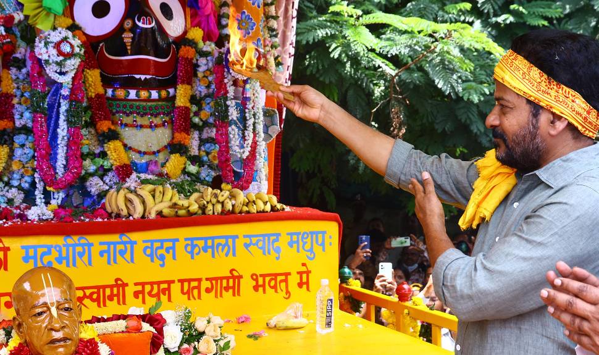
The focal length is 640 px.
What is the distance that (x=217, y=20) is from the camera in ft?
18.0

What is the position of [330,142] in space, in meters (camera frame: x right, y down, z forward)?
(0.34, -0.39, 7.13)

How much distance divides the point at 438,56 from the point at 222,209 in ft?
10.2

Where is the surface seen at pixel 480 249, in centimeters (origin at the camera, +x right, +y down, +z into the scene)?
(59, 24, 209)

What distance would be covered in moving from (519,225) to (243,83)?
3601 mm

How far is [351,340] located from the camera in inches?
154

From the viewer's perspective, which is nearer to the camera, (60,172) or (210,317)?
(210,317)

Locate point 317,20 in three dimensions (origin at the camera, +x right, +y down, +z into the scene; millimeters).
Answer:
(180, -1605, 6520)

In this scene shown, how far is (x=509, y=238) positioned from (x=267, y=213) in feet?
9.43

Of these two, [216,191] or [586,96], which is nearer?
[586,96]

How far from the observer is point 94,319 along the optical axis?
108 inches

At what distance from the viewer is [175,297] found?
4.14 meters

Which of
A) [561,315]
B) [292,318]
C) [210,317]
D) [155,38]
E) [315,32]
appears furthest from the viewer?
[315,32]

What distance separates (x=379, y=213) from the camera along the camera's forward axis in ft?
27.2

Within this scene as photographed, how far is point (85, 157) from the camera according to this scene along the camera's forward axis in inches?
192

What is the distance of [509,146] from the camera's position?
2.01m

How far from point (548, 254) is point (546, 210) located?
128mm

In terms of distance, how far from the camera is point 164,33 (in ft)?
17.0

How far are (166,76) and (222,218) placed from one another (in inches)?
58.8

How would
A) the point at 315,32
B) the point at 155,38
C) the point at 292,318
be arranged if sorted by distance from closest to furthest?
1. the point at 292,318
2. the point at 155,38
3. the point at 315,32

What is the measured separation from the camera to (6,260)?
12.3ft

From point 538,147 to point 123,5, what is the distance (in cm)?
389
